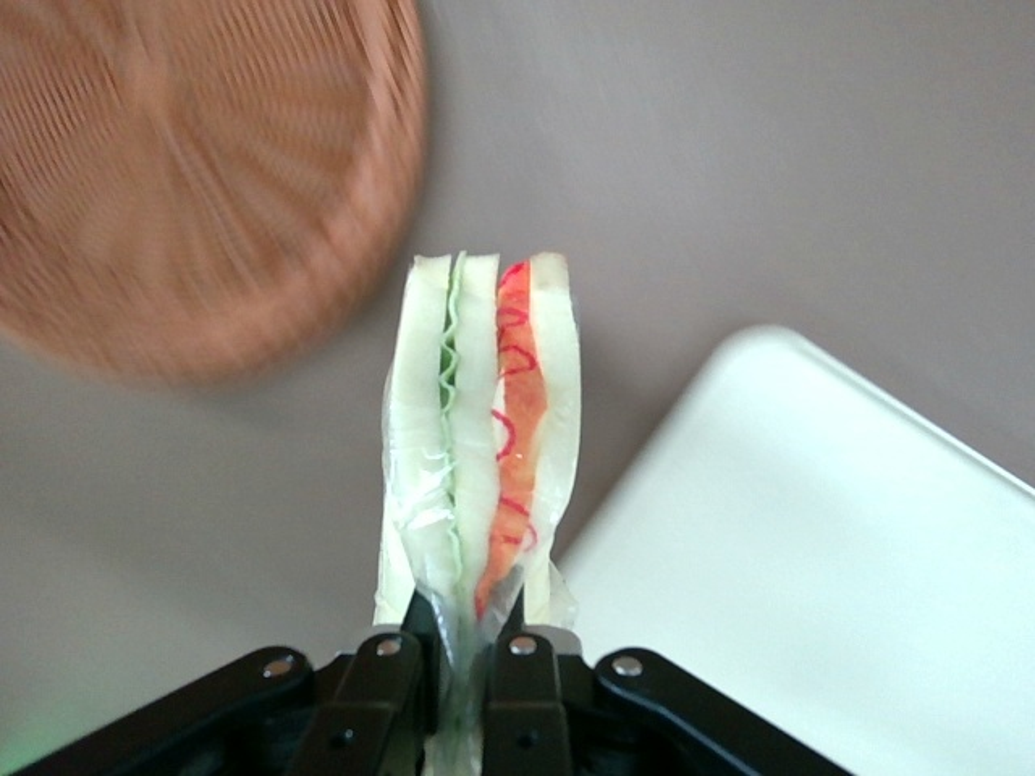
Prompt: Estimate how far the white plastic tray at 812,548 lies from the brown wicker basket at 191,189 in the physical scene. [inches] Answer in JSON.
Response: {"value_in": 16.3}

